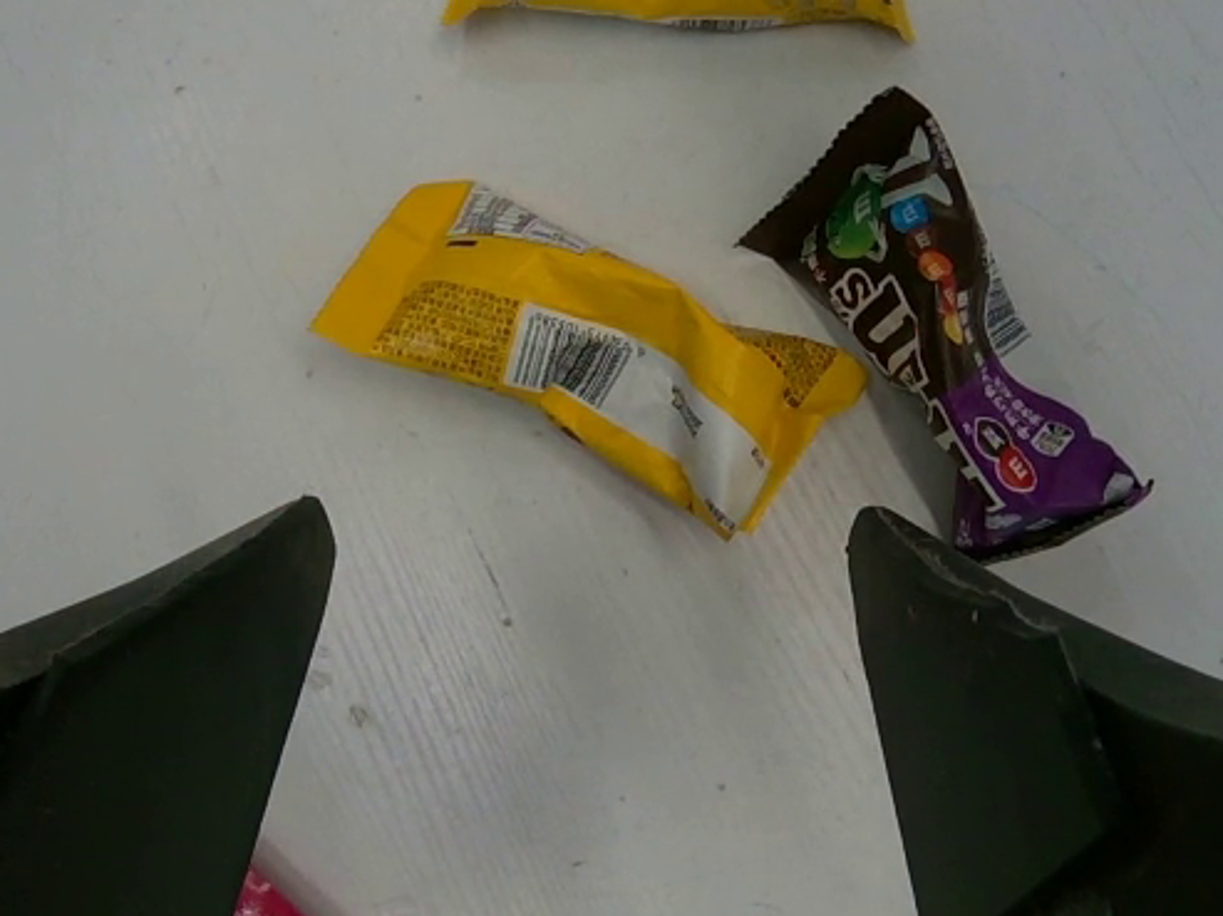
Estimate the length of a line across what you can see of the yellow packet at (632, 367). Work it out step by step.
Actual size ≈ 12.5 cm
Edge pixels: (371, 238), (800, 451)
Size in pixels = √((800 - 371)² + (451 - 238)²) = 479 px
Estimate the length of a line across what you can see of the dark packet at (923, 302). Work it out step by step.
Actual size ≈ 10.9 cm
Edge pixels: (823, 160), (1085, 531)
Size in pixels = √((1085 - 823)² + (531 - 160)²) = 454 px
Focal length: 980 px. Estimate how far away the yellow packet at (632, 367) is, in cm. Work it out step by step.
Distance from the camera = focal length × actual size / size in pixels = 980 × 12.5 / 479 = 25.6 cm
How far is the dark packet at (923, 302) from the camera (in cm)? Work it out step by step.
Distance from the camera = focal length × actual size / size in pixels = 980 × 10.9 / 454 = 23.5 cm
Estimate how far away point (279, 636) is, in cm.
12.8
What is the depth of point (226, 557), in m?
0.116
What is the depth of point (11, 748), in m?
0.074
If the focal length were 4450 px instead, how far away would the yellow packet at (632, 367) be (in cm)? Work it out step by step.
Distance from the camera = focal length × actual size / size in pixels = 4450 × 12.5 / 479 = 116.1 cm
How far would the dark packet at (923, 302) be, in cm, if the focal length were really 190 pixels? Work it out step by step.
Distance from the camera = focal length × actual size / size in pixels = 190 × 10.9 / 454 = 4.6 cm
